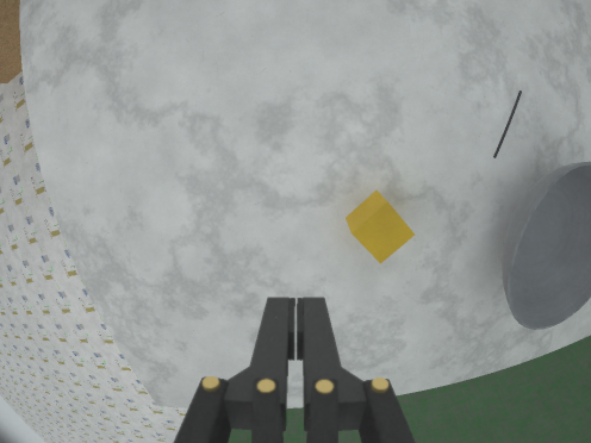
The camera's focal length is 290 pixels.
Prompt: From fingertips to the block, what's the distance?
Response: 11.5 centimeters

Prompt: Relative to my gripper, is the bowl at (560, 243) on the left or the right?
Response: right

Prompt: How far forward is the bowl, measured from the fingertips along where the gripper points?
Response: 12.3 centimeters

